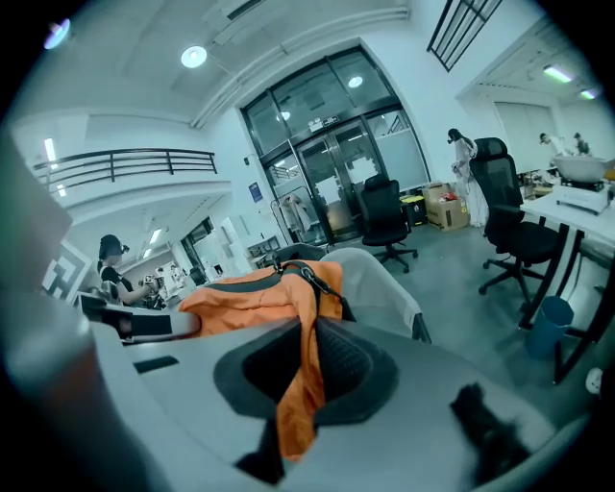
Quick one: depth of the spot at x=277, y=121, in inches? 116.1 in
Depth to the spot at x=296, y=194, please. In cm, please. 320.2 cm
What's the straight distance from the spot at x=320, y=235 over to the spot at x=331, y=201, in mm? 860 mm
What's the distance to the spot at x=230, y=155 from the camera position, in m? 3.224 m
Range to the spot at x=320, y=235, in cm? 351.6 cm
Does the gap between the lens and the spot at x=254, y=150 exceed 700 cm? No
